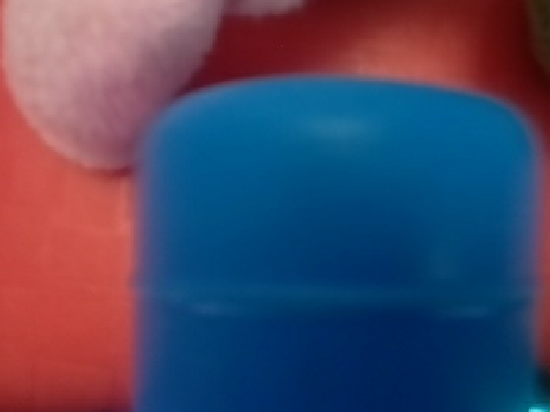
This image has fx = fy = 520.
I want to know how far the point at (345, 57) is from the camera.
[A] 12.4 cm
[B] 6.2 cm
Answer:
[B]
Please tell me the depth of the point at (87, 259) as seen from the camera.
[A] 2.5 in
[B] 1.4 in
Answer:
[A]
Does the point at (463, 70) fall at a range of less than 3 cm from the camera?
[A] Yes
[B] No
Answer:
[B]
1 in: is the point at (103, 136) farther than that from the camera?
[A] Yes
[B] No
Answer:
[A]
